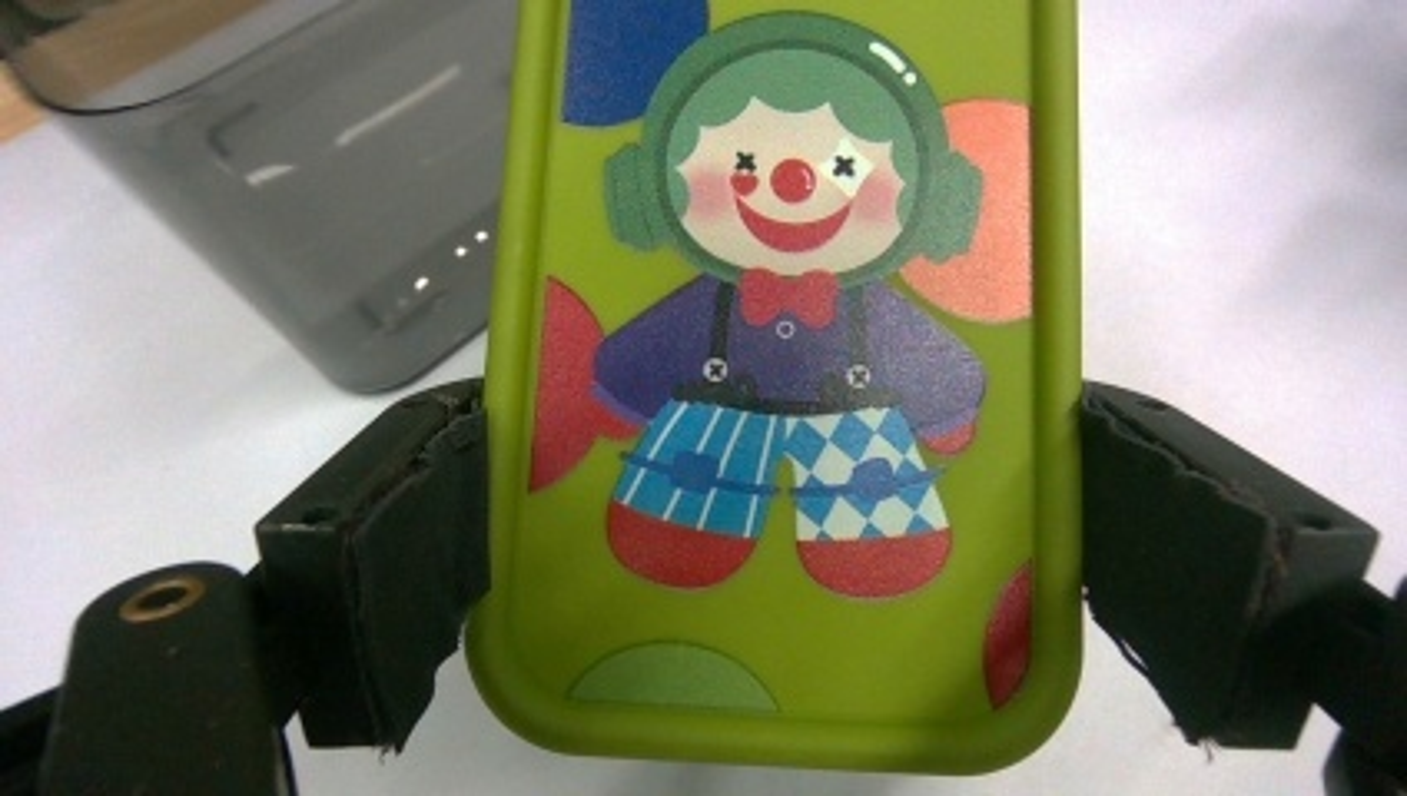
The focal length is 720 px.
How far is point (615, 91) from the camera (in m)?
0.093
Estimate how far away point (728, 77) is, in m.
0.091
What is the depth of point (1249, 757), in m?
0.147
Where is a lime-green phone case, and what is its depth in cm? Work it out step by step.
Location: (784, 333)
Edge pixels: (489, 386), (1076, 386)
Size in pixels = 1076 - 489 = 587 px
Real size ~ 7.0 cm
Depth = focal length * real size / size in pixels = 720 * 7.0 / 587 = 8.6 cm
